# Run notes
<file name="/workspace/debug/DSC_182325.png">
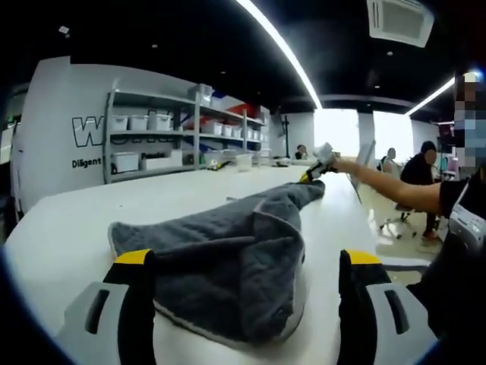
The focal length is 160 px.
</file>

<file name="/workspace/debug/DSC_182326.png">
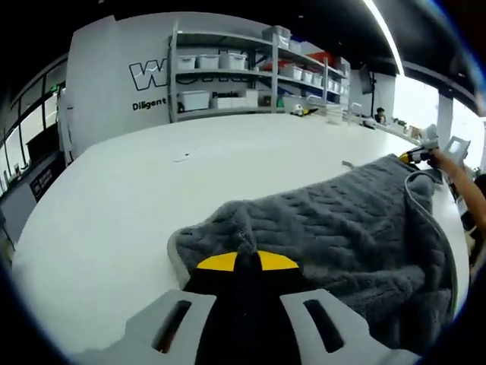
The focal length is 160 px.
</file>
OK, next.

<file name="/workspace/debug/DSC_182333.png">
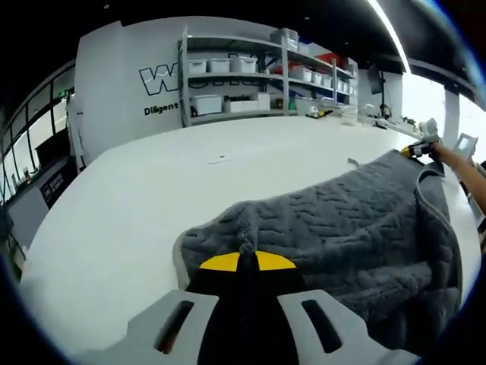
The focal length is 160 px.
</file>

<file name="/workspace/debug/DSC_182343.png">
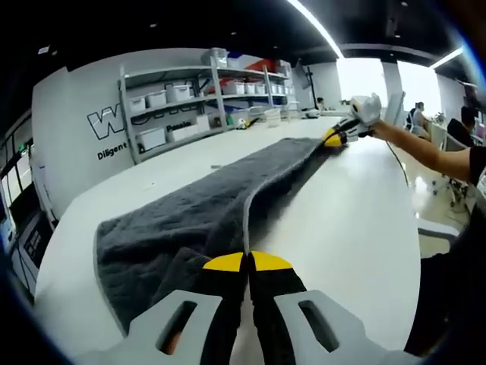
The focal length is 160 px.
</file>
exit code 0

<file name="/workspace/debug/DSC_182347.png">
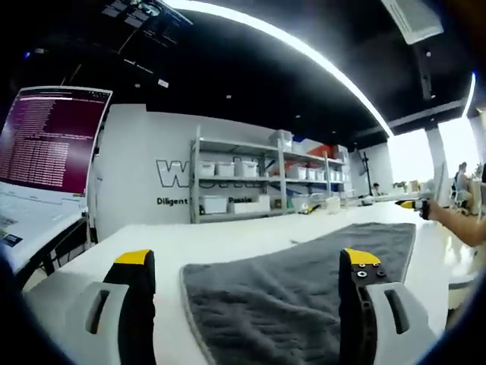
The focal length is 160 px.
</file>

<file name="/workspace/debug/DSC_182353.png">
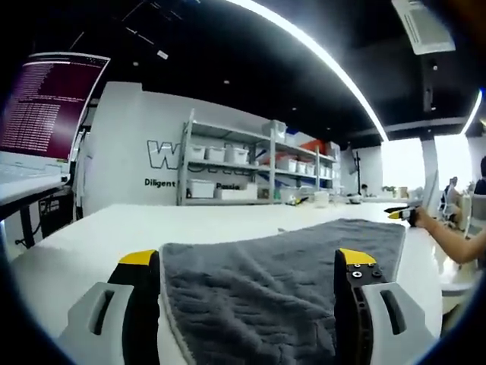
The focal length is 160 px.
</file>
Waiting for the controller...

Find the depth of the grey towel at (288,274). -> 0.201 m
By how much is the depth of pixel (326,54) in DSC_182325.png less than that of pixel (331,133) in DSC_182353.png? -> 2.211 m
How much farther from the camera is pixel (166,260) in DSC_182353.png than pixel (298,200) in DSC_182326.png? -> 0.038 m
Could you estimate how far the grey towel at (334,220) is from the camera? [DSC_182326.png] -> 0.138 m
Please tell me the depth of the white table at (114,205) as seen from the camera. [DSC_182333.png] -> 0.193 m
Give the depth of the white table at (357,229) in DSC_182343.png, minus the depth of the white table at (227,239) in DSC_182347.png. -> -0.437 m
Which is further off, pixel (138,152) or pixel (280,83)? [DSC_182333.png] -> Pixel (280,83)
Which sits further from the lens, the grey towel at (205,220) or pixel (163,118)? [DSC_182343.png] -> Pixel (163,118)
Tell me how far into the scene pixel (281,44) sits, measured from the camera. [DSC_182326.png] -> 1.940 m
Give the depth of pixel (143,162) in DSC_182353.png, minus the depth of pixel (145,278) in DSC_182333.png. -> 2.144 m
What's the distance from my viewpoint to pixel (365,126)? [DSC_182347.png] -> 3.559 m
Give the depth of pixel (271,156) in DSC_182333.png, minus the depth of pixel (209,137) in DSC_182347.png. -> -2.663 m
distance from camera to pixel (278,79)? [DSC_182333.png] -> 2.394 m
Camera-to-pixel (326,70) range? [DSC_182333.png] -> 2.889 m
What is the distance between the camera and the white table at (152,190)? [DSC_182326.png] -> 0.211 m
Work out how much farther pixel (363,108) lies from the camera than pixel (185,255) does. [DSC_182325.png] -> 4.006 m
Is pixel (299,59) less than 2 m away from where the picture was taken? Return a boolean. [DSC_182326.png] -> False
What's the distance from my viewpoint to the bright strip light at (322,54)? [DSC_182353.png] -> 1.399 m
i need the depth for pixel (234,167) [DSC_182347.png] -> 2.680 m
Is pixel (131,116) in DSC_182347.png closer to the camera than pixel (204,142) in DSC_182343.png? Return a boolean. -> False
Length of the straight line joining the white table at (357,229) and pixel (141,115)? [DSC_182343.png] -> 2.887 m
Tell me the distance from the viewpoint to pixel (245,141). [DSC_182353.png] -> 3.185 m
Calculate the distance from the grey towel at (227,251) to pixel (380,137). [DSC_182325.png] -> 6.182 m
